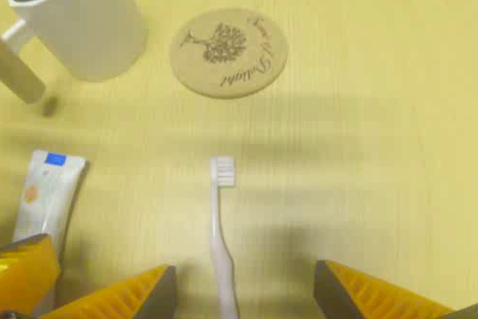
Straight-line distance, the toothpaste at (55, 170) to the round cork coaster at (229, 45)?
Approx. 18.0 centimeters.

Not the length, the width: how wide is the round cork coaster?
Approx. 9.9 centimeters.

Which one is closer up, the toothpaste or the round cork coaster?
The toothpaste.

How far is the toothbrush at (222, 162) from me, looking through this camera?
Approx. 22.0 centimeters.

